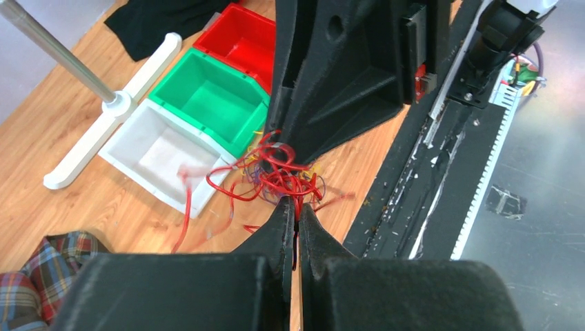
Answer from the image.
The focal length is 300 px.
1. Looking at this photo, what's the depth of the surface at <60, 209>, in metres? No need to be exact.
0.53
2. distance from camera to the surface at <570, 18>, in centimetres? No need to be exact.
59
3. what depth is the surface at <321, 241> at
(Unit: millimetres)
91
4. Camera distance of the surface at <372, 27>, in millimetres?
124
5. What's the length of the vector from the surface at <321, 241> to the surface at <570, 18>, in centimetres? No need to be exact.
80
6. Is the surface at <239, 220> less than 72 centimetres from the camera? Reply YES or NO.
YES
